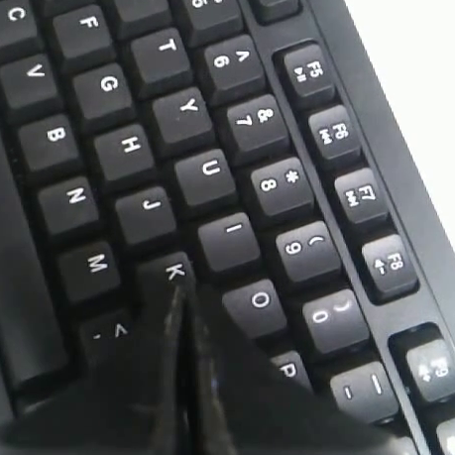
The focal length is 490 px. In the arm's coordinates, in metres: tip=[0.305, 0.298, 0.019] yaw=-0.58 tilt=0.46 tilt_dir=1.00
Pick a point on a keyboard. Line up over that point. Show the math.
Keyboard: pixel (111, 89)
Where the gripper would land: (184, 339)
Gap right in the image ≈ -0.022 m
Gap up in the image ≈ 0.069 m
Image right, in the arm's axes = (cos(yaw), sin(yaw)) = (cos(-0.58), sin(-0.58)) = (0.836, -0.548)
Image up, in the arm's axes = (-sin(yaw), cos(yaw)) = (0.548, 0.836)
Move = gap right * image right + gap up * image up = -0.022 * (0.836, -0.548) + 0.069 * (0.548, 0.836) = (0.019, 0.070) m
New position = tip + move = (0.305, 0.298) + (0.019, 0.070) = (0.324, 0.368) m
Distance to move = sqrt(0.019^2 + 0.070^2) = 0.073 m
Lined up before moving (within 0.02 m)? 0.073 >= 0.02, so no
